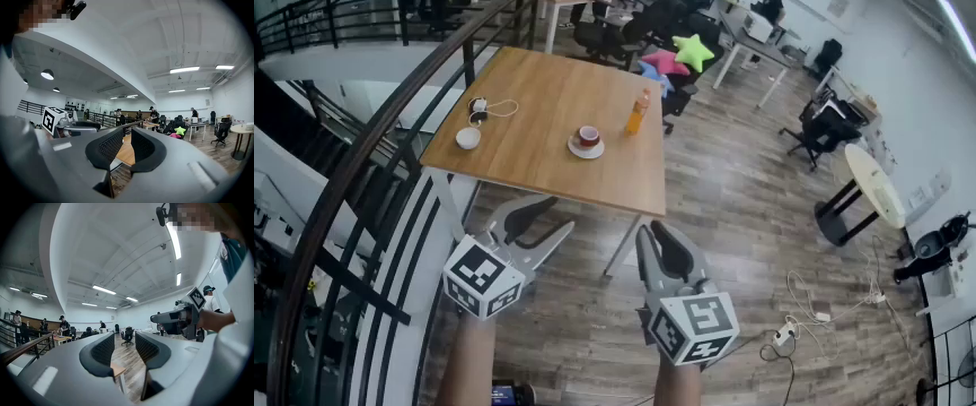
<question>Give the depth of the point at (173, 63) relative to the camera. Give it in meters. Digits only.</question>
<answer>2.35</answer>
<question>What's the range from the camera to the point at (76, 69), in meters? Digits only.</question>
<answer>2.98</answer>
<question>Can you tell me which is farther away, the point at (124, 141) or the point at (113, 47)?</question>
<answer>point at (113, 47)</answer>
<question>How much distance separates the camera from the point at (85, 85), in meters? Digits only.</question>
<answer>5.29</answer>
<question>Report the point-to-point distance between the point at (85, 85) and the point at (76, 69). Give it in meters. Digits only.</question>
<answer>2.52</answer>
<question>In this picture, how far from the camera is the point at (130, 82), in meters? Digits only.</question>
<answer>1.80</answer>
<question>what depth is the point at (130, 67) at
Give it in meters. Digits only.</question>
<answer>1.87</answer>
